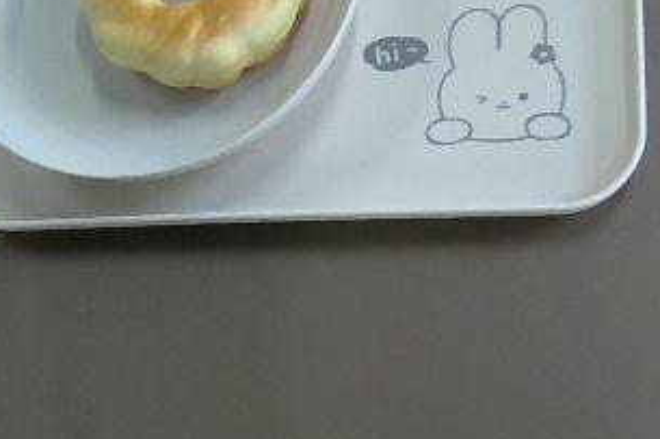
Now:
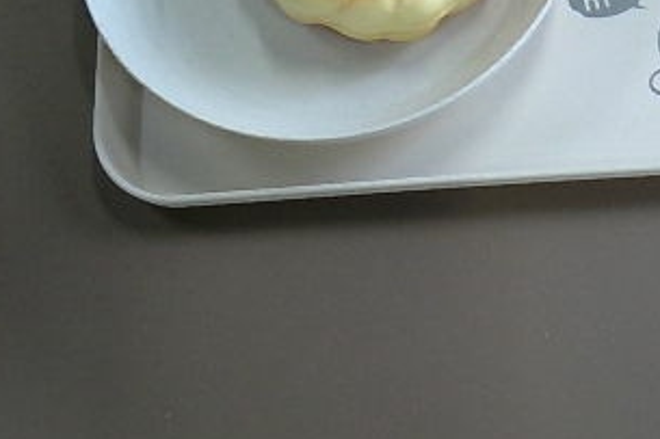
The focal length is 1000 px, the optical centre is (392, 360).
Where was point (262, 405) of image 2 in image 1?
[71, 410]
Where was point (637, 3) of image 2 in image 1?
[423, 58]
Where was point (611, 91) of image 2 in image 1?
[392, 139]
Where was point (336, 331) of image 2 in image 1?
[138, 347]
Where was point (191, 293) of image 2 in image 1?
[20, 307]
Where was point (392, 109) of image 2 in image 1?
[197, 150]
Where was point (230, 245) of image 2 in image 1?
[56, 266]
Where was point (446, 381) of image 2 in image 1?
[227, 396]
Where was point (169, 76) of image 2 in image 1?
[8, 116]
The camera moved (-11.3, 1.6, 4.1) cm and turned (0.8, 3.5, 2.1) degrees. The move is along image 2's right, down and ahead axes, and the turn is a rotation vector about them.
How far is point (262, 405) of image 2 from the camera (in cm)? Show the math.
In image 1: (71, 410)
Lens distortion: small
With the camera's turn undone = (71, 410) rotated by (-0.8, -3.5, -2.1) degrees = (4, 438)
Shift in x = 4 - 262 = -258 px
Pixels from centre = 4 - 392 = -388 px
Depth = (focal length × move right - pixels from centre × move ahead) / shift = (1000 × (-11.3) - (-388) × 4.1) / (-258) = (-11300 - (-1590.8)) / (-258) = -9709.2 / (-258) = 37.6 cm
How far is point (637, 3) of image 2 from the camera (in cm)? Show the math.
In image 1: (423, 58)
Lens distortion: small
With the camera's turn undone = (423, 58) rotated by (-0.8, -3.5, -2.1) degrees = (351, 73)
Shift in x = 351 - 637 = -286 px
Pixels from centre = 351 - 392 = -41 px
Depth = (focal length × move right - pixels from centre × move ahead) / shift = (1000 × (-11.3) - (-41) × 4.1) / (-286) = (-11300 - (-168.1)) / (-286) = -11131.9 / (-286) = 38.9 cm
